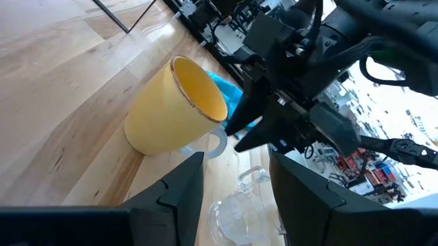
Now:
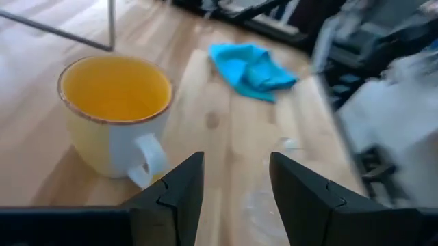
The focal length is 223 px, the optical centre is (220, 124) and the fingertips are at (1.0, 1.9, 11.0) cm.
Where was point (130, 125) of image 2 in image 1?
[198, 111]
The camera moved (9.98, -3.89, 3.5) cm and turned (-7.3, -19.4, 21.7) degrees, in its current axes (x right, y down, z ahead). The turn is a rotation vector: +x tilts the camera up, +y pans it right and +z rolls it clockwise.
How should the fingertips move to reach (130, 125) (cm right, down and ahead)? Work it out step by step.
In image 1: (198, 111)
Lens distortion: small
Without the rotation = (198, 111) rotated by (7.3, 19.4, -21.7) degrees = (264, 77)
Parallax in x = 264 − 130 = 134 px
Pixels from centre = 264 − 220 = 44 px
Depth = (focal length × move right − pixels from centre × move ahead) / parallax = (223 × 9.98 − 44 × 3.5) / 134 = (2225.54 − 154) / 134 = 2071.54 / 134 = 15.5 cm
Right of the camera = (x − centre x) × depth / focal length = (130 − 220) × 15.5 / 223 = -6.3 cm
Down from the camera = (y − centre y) × depth / focal length = (125 − 124) × 15.5 / 223 = 0.1 cm
From the fingertips = (right, down, depth) − fingertips = (-6.3, 0.1, 15.5) − (1.0, 1.9, 11.0) = (-7.3, -1.8, 4.5) cm
Between the fingers? no
